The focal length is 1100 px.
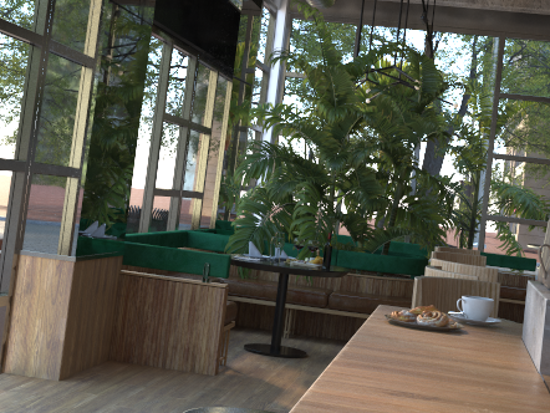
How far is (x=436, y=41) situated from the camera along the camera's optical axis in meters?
14.8

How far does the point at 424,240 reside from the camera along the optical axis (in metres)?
10.9

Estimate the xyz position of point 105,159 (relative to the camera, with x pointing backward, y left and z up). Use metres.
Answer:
(-7.38, 1.14, 0.31)

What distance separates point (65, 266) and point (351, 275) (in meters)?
5.22

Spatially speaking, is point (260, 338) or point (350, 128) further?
point (350, 128)

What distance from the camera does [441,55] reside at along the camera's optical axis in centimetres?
1483

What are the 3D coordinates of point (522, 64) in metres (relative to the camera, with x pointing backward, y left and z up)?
(-14.65, -3.30, 1.90)

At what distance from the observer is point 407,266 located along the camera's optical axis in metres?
10.7

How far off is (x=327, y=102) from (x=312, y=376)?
11.3 feet

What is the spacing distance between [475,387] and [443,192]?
9381 mm

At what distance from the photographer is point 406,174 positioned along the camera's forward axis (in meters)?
11.7

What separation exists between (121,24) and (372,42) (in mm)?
8073

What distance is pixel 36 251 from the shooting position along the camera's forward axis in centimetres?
709

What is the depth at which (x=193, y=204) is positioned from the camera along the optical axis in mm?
11017

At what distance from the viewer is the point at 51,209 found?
7.07m

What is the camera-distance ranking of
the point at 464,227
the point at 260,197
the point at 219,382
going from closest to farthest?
the point at 219,382, the point at 260,197, the point at 464,227

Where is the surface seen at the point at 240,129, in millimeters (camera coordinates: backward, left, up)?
(-11654, 363, 813)

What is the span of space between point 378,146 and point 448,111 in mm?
4333

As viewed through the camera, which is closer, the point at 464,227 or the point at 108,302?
the point at 108,302

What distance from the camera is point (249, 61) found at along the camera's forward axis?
11661mm

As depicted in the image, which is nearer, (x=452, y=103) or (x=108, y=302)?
(x=108, y=302)

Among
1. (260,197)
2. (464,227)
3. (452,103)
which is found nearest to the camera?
(260,197)

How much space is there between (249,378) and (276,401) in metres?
0.73
